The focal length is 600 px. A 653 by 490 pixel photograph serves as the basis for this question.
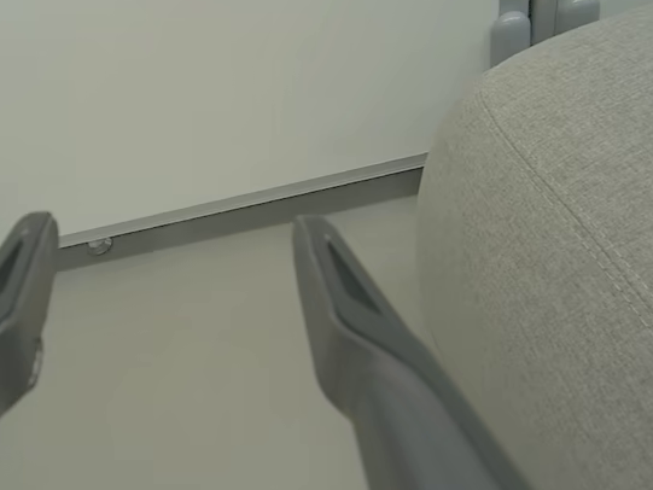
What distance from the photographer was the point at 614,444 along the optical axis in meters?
0.285

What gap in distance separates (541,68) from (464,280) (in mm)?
140

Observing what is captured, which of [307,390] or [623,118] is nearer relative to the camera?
[623,118]

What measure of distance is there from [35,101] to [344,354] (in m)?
0.659

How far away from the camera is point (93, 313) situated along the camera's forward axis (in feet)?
2.505

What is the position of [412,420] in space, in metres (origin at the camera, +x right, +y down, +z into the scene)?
(0.009, 0.020, 0.077)

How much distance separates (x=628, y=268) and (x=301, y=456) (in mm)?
390

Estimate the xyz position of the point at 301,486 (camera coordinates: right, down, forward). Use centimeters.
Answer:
(-2.6, 22.1, 58.0)

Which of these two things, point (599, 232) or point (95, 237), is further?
point (95, 237)

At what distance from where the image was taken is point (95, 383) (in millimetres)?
682

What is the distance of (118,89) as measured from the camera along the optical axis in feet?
2.097

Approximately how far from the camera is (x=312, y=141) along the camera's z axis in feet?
2.425

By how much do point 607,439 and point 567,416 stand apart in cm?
2.4

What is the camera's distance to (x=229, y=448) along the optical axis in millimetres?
613

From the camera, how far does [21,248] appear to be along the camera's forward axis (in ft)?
0.294

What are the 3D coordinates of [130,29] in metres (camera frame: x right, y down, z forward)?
(-0.204, -0.233, 0.596)

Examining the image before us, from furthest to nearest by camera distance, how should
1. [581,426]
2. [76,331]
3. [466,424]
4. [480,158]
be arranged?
[76,331]
[480,158]
[581,426]
[466,424]

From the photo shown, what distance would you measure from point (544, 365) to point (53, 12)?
0.542m

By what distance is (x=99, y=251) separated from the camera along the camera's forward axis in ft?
2.761

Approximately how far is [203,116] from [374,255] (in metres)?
0.270

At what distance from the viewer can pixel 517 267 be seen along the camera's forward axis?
349 millimetres

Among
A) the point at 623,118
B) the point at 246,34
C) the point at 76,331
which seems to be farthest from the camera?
the point at 76,331

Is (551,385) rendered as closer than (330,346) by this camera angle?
No
